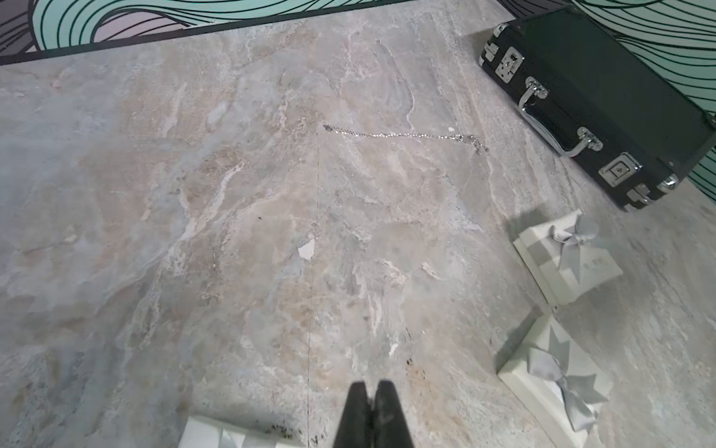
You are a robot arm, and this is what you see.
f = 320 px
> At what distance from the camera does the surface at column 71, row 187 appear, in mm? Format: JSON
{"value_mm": 283}
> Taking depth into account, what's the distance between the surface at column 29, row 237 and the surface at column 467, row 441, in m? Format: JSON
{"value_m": 0.378}
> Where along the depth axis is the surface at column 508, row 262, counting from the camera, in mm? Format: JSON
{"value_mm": 334}
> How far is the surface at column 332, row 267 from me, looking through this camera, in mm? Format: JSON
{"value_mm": 295}
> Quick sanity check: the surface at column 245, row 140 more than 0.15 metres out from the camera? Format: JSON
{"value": true}
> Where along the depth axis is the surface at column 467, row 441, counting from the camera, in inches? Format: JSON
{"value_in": 10.0}
